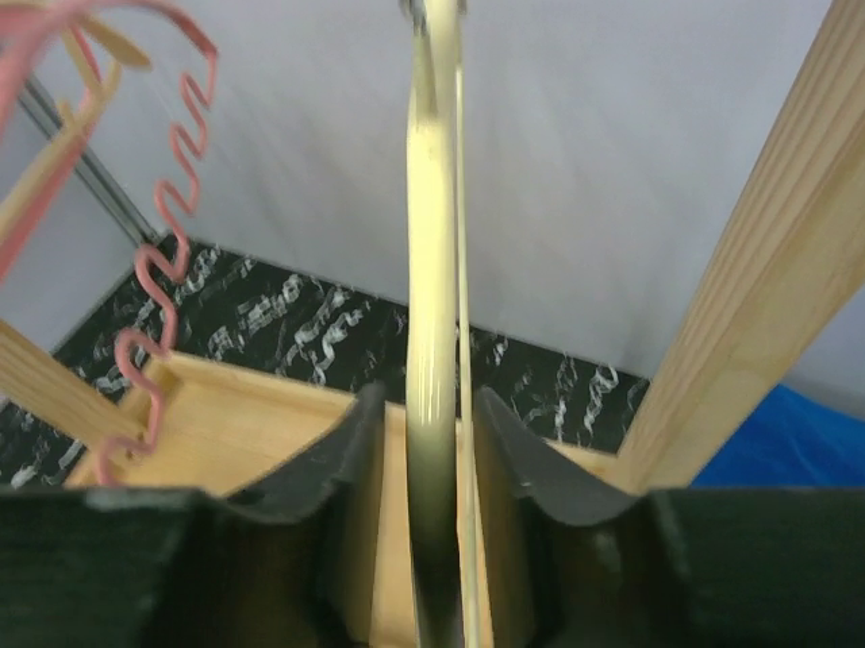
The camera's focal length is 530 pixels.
[INFO] gap fingertips the plain blue garment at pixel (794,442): 0.43 metres
